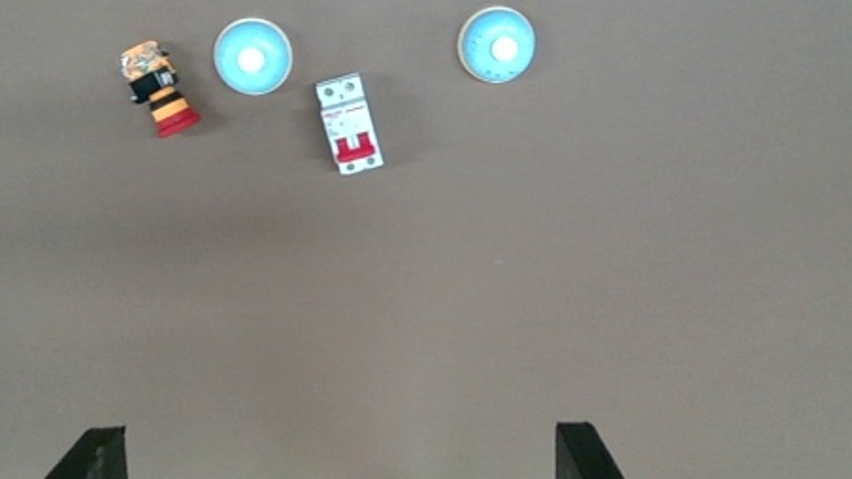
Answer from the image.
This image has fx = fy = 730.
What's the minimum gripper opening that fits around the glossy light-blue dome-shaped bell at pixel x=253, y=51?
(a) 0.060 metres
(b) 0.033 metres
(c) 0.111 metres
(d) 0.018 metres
(a)
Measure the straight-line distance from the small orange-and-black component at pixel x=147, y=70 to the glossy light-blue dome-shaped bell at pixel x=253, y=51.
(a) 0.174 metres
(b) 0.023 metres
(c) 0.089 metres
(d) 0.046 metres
(c)
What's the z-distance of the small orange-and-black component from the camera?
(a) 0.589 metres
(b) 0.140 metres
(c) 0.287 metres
(a)
